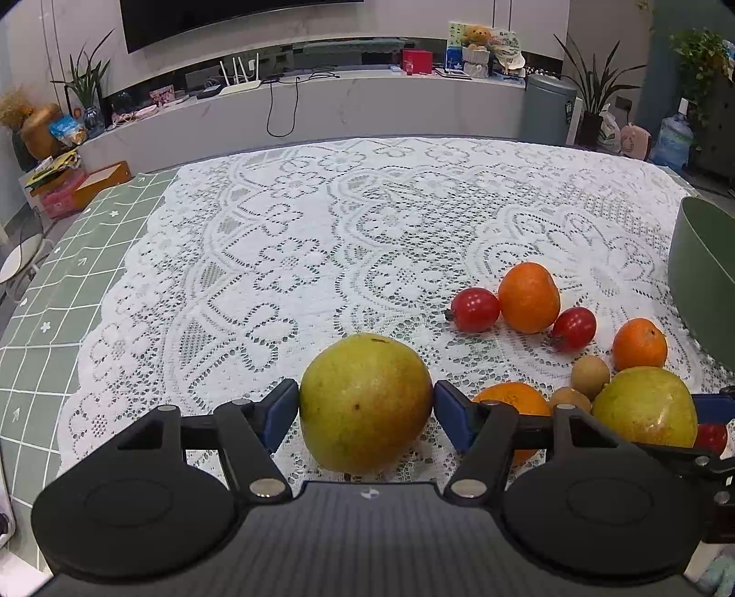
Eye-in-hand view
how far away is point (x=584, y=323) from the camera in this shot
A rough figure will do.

roughly 8 inches

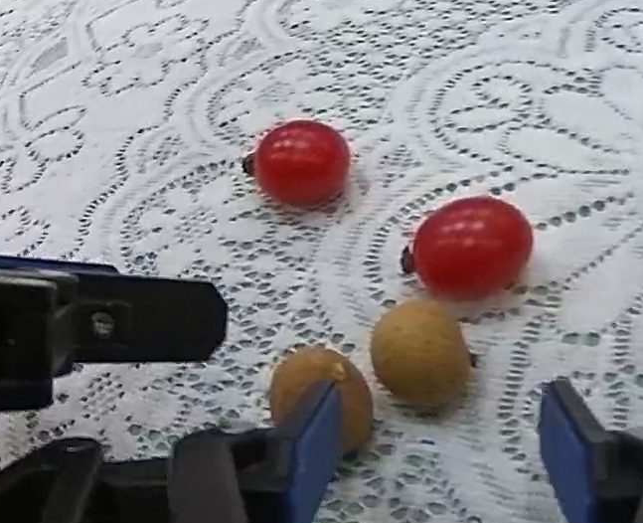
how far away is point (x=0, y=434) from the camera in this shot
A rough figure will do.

roughly 9 inches

